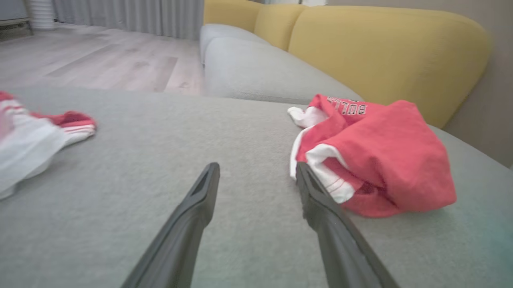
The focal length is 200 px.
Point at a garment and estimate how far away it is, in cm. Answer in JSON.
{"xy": [367, 144], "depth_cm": 17.3}
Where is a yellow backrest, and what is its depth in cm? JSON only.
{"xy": [406, 54], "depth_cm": 64.2}
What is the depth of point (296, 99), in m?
0.61
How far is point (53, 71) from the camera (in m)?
1.21
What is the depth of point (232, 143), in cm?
24.2
